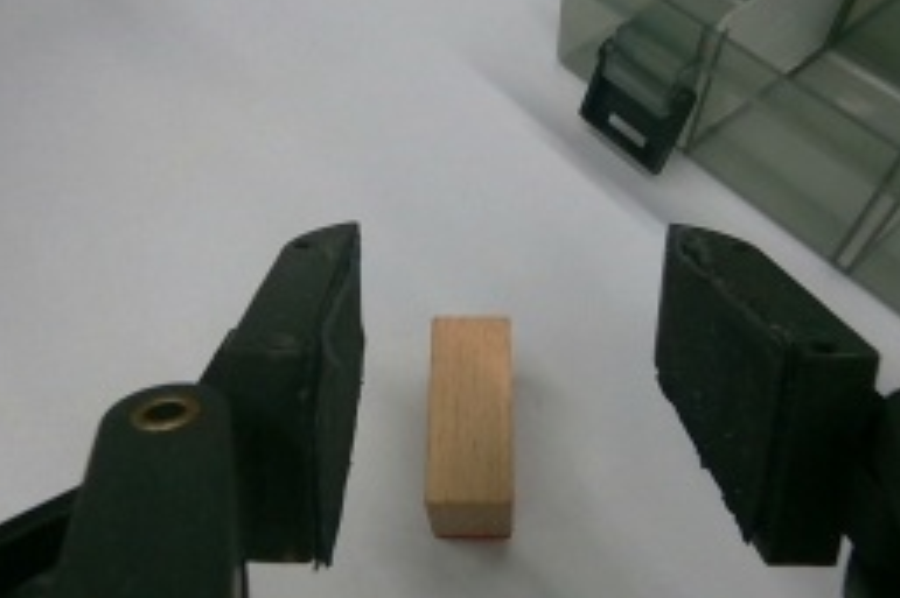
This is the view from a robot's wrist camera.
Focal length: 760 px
### How far does the camera sit from the small light wooden block? Answer in millimeters.
Relative to the camera, the small light wooden block sits at a depth of 136 mm.

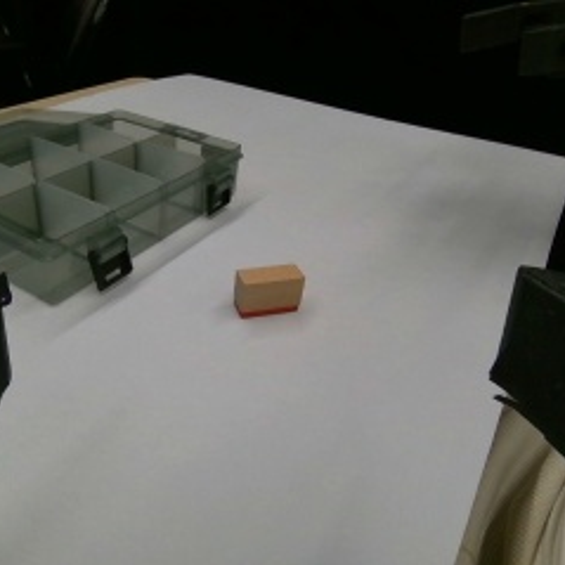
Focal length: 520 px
### How far does the camera sit from the small light wooden block? Answer in millimeters.
Relative to the camera, the small light wooden block sits at a depth of 281 mm.

